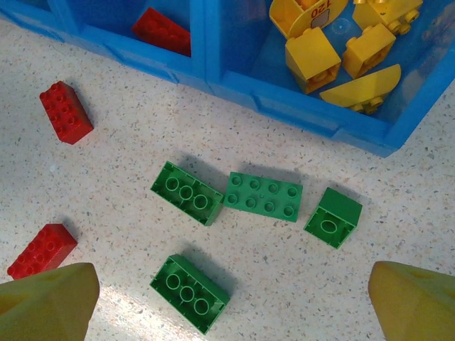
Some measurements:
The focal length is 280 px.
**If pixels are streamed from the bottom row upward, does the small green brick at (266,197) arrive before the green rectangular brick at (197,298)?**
No.

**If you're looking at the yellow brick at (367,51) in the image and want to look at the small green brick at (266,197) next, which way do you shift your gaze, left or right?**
Left.

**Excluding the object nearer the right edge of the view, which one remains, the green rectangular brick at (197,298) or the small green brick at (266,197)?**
The green rectangular brick.

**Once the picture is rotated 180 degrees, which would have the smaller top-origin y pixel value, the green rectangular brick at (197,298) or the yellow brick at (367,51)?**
The green rectangular brick.

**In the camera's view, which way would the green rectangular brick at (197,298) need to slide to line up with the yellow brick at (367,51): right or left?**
Right.

